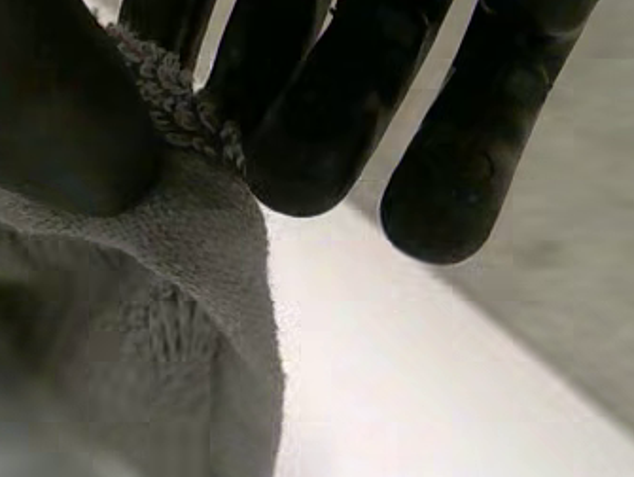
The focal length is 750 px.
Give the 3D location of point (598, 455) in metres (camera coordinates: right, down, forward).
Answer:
(0.199, 0.155, 0.561)

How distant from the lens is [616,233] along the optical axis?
0.619m

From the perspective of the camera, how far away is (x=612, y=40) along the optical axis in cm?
60.1

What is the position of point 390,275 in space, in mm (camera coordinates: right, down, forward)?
(57, 30, 613)

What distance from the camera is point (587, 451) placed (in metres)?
0.557

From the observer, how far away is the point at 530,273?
648mm

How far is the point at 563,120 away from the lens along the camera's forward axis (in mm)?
622

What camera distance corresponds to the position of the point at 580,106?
0.616m

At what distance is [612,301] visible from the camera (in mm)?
627

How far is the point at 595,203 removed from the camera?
0.621 meters

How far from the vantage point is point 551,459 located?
20.52 inches
